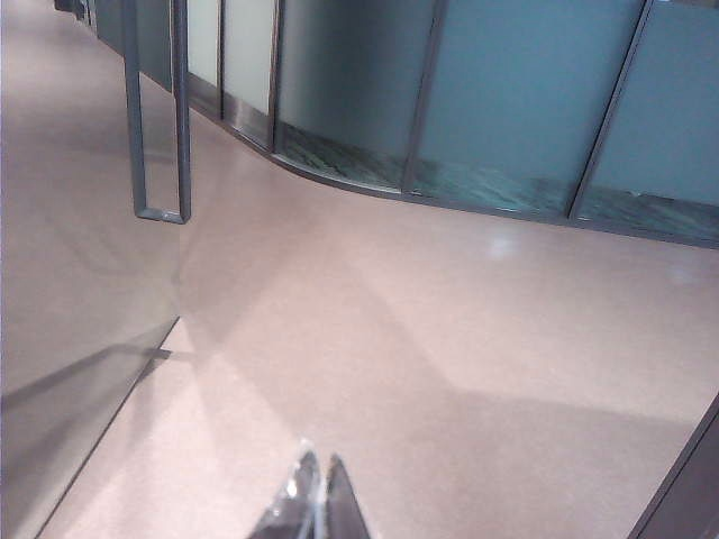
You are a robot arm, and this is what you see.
Query: How far is pixel (611, 96) away from pixel (665, 120)? In feet, please.
Result: 1.2 ft
Query: How far is pixel (506, 245) away from pixel (664, 310)? In feet, please.
Result: 2.5 ft
Query: How far is pixel (672, 240) away from pixel (369, 92)? In feet, please.
Result: 6.7 ft
Query: What's the depth of pixel (652, 451) in this frame? In feet, please.
Result: 4.7 ft
Query: For this image, determine the depth of pixel (506, 245). In feet, please.
Result: 8.7 ft
Query: What depth does the camera see pixel (369, 92) at? In feet, please.
Result: 9.1 ft
Query: please estimate depth for pixel (672, 240)
In feet, please.
Result: 10.3 ft
